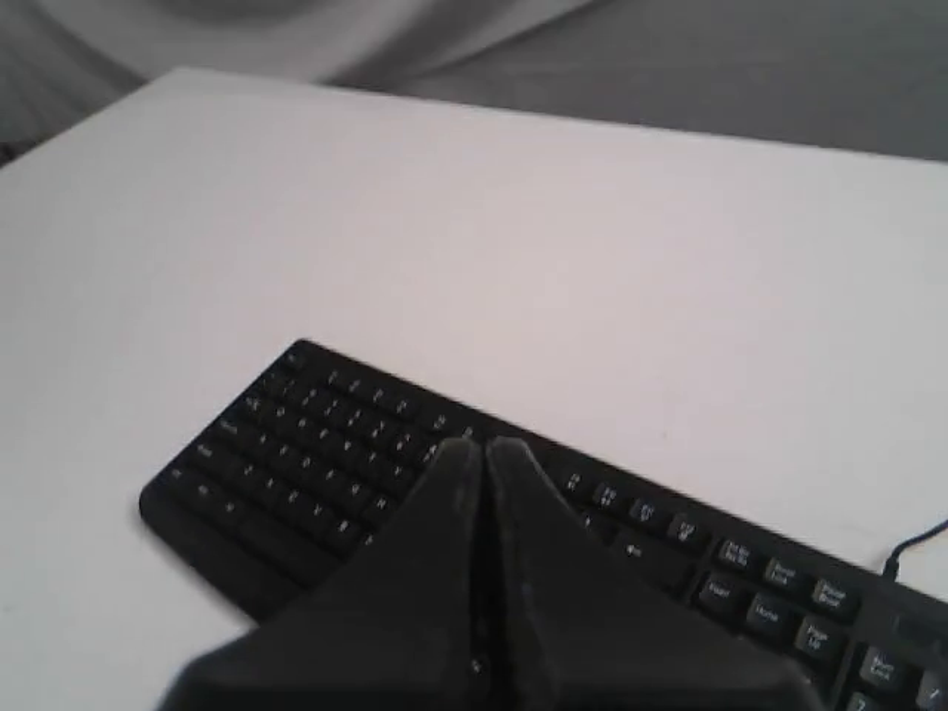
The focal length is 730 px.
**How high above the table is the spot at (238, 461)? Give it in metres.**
About 0.019 m

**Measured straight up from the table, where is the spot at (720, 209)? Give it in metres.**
About 0.000 m

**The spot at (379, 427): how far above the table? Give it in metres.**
About 0.023 m

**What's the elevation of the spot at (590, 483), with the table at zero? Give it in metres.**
About 0.018 m

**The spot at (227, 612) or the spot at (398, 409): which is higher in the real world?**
The spot at (398, 409)

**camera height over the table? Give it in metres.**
About 0.327 m

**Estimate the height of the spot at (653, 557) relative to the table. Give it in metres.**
About 0.019 m

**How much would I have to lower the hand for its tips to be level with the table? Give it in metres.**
About 0.224 m

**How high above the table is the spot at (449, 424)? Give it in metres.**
About 0.024 m

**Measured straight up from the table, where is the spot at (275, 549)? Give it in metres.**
About 0.018 m

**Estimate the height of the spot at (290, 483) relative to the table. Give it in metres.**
About 0.020 m

